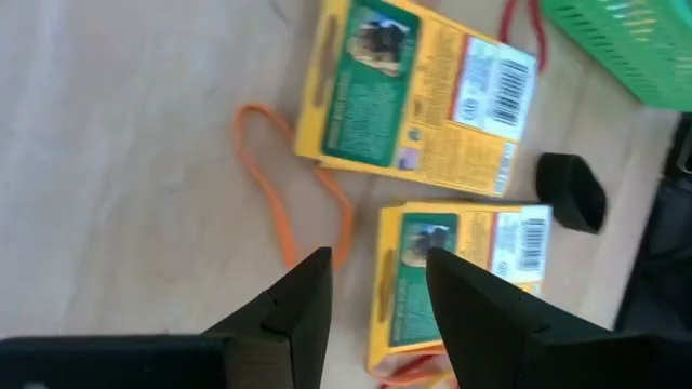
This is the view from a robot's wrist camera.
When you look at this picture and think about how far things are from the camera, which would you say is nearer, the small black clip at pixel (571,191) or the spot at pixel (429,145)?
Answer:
Pretty sure it's the spot at pixel (429,145).
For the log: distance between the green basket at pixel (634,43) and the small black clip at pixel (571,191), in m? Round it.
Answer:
Somewhere around 0.08 metres.
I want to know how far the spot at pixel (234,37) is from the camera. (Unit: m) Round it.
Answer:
I'd say 0.12 metres.
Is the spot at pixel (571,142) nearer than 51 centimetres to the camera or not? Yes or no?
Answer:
yes
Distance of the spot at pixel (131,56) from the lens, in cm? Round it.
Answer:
The depth is 11 centimetres.
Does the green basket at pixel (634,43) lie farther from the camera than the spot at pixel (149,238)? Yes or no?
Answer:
yes
